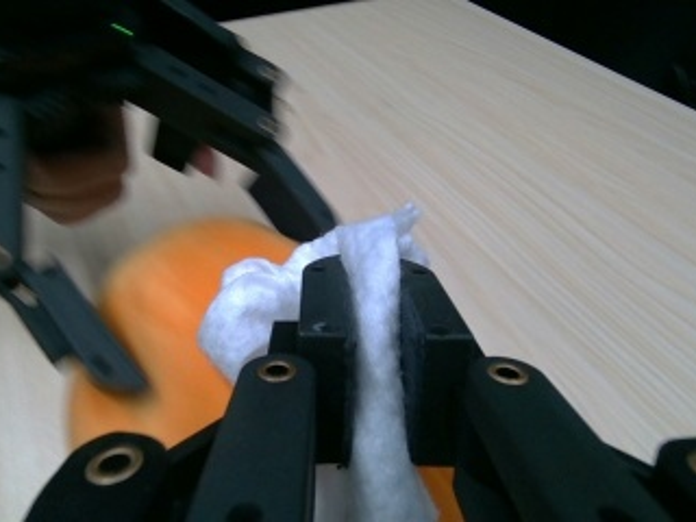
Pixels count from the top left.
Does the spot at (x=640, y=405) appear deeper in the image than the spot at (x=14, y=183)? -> yes
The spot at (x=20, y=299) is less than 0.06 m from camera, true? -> no
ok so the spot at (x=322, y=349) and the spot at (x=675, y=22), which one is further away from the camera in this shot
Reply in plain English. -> My answer is the spot at (x=675, y=22).
